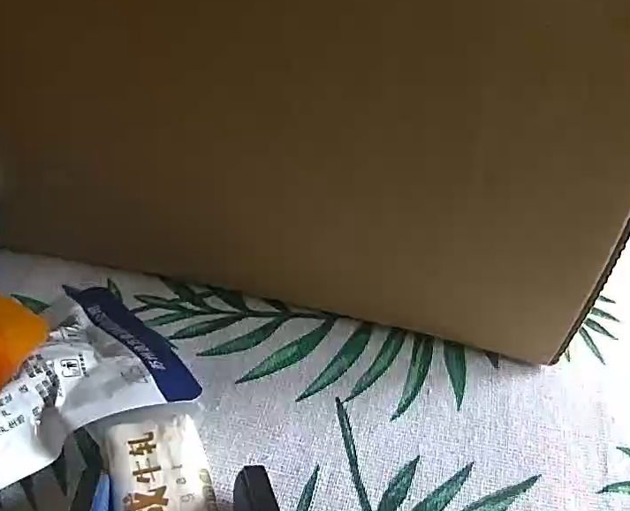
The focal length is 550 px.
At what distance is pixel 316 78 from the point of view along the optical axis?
0.115 m

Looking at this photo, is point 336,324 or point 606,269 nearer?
point 606,269

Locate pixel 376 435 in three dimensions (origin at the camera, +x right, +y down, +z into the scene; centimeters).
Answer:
(1.8, 4.6, 13.7)

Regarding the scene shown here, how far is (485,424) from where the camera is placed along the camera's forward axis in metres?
0.143

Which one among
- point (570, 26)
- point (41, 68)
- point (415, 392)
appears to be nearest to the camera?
point (570, 26)

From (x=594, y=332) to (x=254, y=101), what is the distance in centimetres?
13.8

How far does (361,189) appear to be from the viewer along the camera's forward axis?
13.3 cm

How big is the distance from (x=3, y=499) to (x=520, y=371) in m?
0.152

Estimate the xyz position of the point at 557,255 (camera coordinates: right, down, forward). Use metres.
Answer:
(0.063, -0.002, 0.131)

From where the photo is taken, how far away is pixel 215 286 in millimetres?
169

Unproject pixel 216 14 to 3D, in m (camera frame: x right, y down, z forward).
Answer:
(-0.018, -0.052, 0.108)

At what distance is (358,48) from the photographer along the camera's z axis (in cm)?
10.9

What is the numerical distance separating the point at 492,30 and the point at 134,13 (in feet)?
0.248

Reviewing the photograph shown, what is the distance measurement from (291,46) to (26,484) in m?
0.122

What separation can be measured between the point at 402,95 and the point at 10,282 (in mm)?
141

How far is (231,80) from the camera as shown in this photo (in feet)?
0.390

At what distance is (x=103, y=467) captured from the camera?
0.335 ft

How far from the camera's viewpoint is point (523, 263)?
5.35 inches

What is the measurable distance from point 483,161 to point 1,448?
0.129 metres

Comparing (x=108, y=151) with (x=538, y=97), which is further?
(x=108, y=151)

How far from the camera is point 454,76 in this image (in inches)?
4.27

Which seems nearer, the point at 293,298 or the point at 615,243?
the point at 615,243

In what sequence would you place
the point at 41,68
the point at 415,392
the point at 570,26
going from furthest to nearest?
1. the point at 415,392
2. the point at 41,68
3. the point at 570,26
